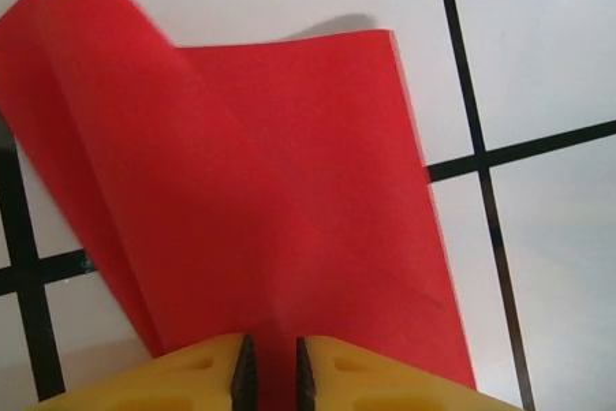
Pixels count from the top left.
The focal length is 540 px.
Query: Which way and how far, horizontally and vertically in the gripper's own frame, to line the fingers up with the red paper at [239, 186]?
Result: left 0.006 metres; up 0.027 metres
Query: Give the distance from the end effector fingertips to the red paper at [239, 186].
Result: 0.031 metres
